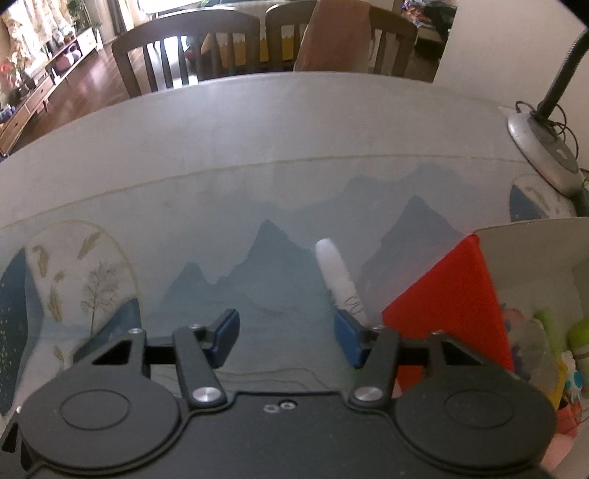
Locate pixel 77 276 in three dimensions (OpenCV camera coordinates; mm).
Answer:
(-185, 22, 185)

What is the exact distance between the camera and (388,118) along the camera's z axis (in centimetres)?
27.6

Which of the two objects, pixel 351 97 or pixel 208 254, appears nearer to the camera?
pixel 208 254

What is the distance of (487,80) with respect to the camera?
1.696ft

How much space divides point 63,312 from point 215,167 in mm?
191

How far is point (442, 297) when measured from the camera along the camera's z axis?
0.103 m

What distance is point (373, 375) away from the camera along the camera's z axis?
0.063m

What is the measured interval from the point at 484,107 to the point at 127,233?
522 mm

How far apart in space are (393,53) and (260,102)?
674 mm

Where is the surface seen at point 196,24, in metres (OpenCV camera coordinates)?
(-0.245, -0.593, 0.501)

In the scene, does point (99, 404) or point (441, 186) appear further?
point (441, 186)

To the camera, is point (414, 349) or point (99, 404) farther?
point (414, 349)

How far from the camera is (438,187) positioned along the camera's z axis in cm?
23.1

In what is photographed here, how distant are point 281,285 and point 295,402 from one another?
133 millimetres

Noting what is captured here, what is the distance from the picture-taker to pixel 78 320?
0.167 meters

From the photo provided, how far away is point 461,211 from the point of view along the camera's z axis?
0.220m

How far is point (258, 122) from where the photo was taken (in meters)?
0.265
